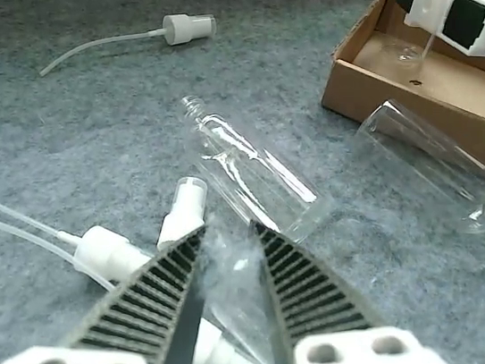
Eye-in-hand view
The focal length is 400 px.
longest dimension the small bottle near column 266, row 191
I'd say 11.0 centimeters.
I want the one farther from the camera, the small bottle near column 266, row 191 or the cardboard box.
The cardboard box is the more distant one.
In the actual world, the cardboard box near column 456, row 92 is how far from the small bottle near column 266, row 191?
Roughly 21.2 centimeters.
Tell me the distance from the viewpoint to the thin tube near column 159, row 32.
About 32.9 centimeters.
